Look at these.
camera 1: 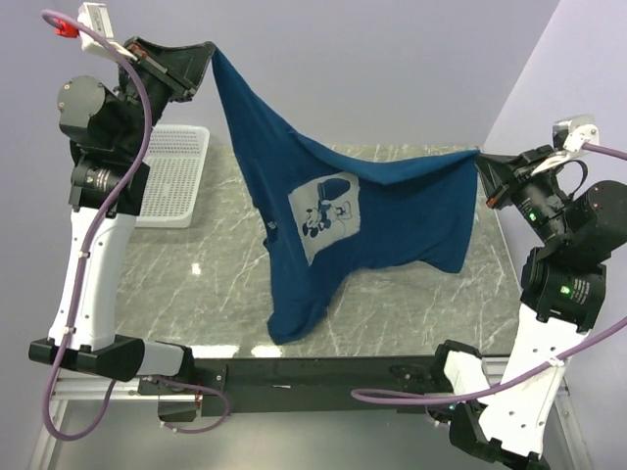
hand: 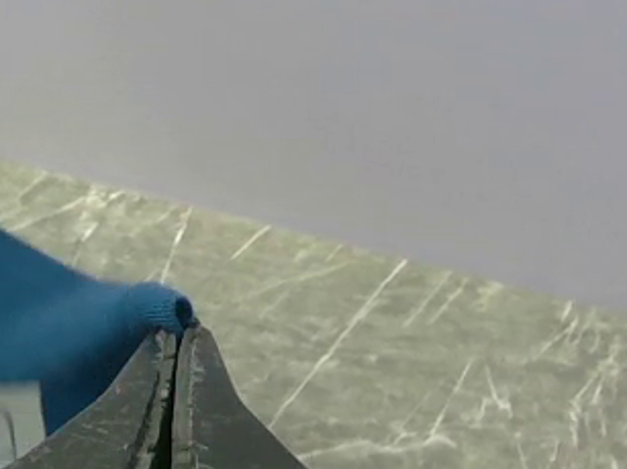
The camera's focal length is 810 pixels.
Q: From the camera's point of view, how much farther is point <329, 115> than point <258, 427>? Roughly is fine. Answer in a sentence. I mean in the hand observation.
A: Taking point <258, 427> as the reference, point <329, 115> is farther away by 66 centimetres.
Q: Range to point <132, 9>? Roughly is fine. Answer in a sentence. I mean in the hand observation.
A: Along the camera's viewing axis, point <132, 9> is 74 centimetres out.
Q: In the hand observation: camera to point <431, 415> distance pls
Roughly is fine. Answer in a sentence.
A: Seen from the camera, point <431, 415> lies at a depth of 71 centimetres.
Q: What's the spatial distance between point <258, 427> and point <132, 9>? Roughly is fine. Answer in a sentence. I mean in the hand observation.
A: Between point <258, 427> and point <132, 9>, the distance is 71 centimetres.
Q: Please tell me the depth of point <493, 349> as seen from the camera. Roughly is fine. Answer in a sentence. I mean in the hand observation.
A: The depth of point <493, 349> is 77 centimetres.
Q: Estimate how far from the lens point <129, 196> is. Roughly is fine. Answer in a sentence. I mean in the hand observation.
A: The distance between the lens and point <129, 196> is 90 centimetres.
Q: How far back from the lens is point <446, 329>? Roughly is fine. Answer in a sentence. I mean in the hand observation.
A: Measured from the camera, point <446, 329> is 78 centimetres away.
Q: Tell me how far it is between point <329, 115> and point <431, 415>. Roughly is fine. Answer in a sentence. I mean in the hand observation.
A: The distance of point <329, 115> from point <431, 415> is about 28 centimetres.
